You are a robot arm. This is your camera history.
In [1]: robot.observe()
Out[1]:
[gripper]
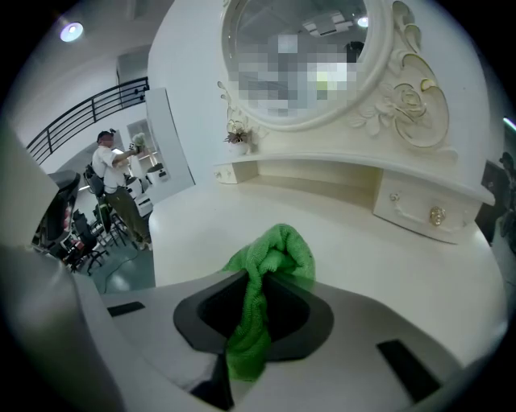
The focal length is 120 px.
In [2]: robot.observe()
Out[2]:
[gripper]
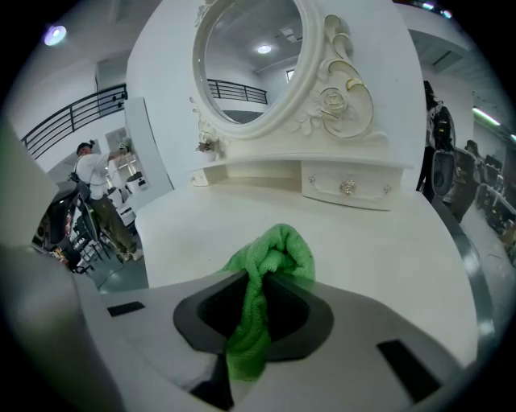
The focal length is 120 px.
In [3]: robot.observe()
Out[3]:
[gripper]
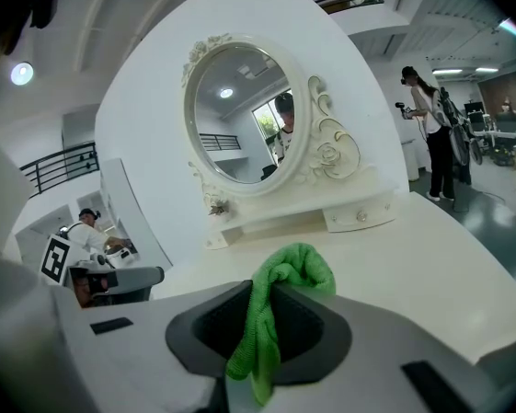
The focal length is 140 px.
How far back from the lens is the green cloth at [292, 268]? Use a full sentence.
The z-distance from the camera to the green cloth at [292, 268] is 101 mm.

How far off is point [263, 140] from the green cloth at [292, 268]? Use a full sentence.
The Euclidean distance from the green cloth at [292, 268] to point [263, 140] measures 473 mm.

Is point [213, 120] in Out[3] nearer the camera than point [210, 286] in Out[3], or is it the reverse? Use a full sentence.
Out of point [213, 120] in Out[3] and point [210, 286] in Out[3], closest to the camera is point [210, 286] in Out[3].

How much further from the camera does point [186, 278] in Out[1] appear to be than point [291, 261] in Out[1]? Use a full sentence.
Point [186, 278] in Out[1] is more remote from the camera than point [291, 261] in Out[1] by 26 mm.

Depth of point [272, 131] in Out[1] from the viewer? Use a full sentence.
Looking through the camera, point [272, 131] in Out[1] is about 338 mm away.

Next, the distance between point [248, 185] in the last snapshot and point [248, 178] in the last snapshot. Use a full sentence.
The actual distance between point [248, 185] in the last snapshot and point [248, 178] in the last snapshot is close to 34 mm.

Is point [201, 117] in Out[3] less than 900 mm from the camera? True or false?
true

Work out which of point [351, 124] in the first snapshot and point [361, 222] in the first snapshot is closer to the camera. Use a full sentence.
Of the two, point [351, 124] in the first snapshot and point [361, 222] in the first snapshot, the one nearest the camera is point [361, 222] in the first snapshot.

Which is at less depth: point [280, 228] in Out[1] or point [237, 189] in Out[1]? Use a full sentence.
In the depth comparison of point [280, 228] in Out[1] and point [237, 189] in Out[1], the closer one is point [280, 228] in Out[1].

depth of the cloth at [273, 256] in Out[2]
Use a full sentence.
The cloth at [273, 256] in Out[2] sits 102 mm from the camera.

